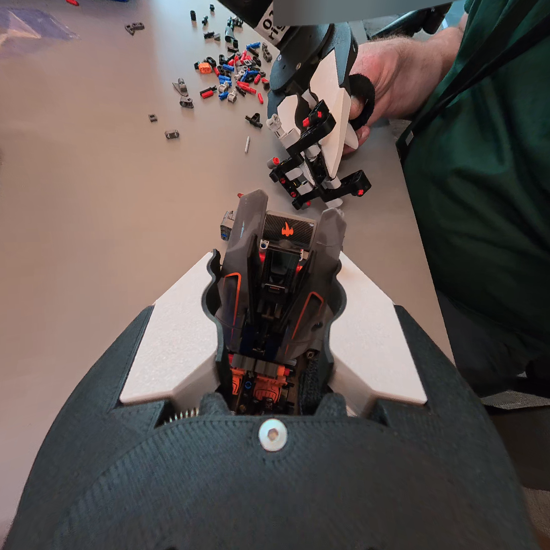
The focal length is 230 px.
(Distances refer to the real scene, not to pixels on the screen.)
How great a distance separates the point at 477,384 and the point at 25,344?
544 mm

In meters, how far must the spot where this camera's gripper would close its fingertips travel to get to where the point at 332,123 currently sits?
0.10

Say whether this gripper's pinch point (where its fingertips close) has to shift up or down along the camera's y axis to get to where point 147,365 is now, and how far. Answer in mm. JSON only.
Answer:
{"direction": "down", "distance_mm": 42}

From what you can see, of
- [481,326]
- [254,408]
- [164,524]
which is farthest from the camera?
[481,326]

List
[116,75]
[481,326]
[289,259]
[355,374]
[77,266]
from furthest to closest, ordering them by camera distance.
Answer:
[481,326] → [116,75] → [77,266] → [289,259] → [355,374]

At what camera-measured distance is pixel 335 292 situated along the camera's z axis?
10.1cm

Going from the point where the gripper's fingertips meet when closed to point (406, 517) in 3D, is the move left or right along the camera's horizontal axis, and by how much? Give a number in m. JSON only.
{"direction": "right", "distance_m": 0.022}

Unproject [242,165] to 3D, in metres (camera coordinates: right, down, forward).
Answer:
(-0.039, -0.131, 0.276)

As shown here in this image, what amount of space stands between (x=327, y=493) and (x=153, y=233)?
246 mm

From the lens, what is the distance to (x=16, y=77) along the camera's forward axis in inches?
10.15

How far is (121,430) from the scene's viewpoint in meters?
0.05

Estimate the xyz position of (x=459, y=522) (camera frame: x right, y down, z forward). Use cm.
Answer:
(3.1, 4.1, 3.8)

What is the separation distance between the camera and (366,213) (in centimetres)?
28.7

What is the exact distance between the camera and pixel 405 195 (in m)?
0.31

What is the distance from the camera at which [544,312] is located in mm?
261

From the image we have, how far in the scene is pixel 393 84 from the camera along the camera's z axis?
263 mm

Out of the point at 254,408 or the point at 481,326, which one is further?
the point at 481,326

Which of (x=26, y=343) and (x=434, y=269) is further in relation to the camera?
(x=434, y=269)

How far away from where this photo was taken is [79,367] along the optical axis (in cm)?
18.8

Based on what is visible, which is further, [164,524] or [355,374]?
[355,374]

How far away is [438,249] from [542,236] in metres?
0.09

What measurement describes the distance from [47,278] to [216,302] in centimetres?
20.0

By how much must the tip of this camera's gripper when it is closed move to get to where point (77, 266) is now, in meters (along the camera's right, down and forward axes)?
(-0.181, 0.008, 0.060)

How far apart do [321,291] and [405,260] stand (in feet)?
0.67

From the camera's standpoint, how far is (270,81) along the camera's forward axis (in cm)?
23.7

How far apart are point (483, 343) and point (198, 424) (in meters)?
0.41

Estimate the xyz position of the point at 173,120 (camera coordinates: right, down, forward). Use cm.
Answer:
(-12.2, -18.6, 27.8)
